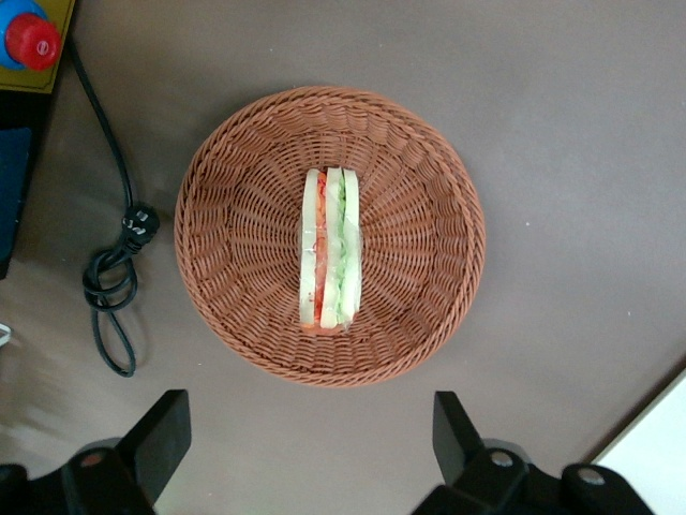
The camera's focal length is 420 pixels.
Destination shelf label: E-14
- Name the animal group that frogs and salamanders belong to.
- Frogs and salamanders are amphibians.
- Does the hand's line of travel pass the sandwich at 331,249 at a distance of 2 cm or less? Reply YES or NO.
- NO.
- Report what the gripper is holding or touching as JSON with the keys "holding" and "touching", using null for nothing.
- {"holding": null, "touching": null}
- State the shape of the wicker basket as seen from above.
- Round
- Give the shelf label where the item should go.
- The item should go to shelf E-14.
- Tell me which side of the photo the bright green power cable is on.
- The power cable is black, not bright green, and it is on the left side.
